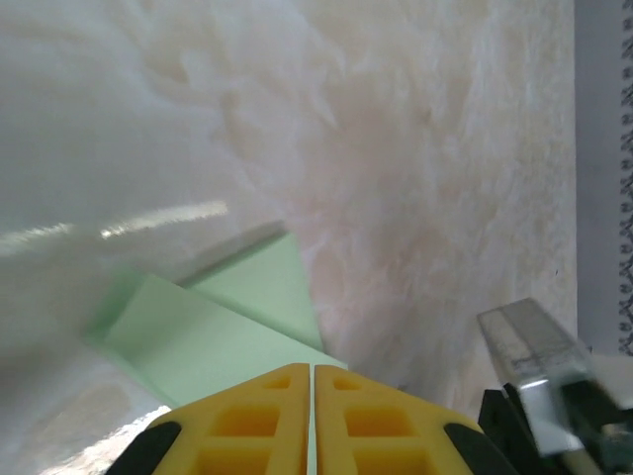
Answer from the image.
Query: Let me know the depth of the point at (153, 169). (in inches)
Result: 4.4 in from the camera.
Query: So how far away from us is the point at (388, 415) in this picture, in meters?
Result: Close to 0.071 m.
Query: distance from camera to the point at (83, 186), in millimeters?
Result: Looks like 100 mm.
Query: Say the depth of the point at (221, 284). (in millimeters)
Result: The camera is 130 mm from the point at (221, 284).
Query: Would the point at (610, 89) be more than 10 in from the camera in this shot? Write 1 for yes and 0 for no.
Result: 1
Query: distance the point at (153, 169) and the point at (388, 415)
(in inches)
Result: 3.5 in
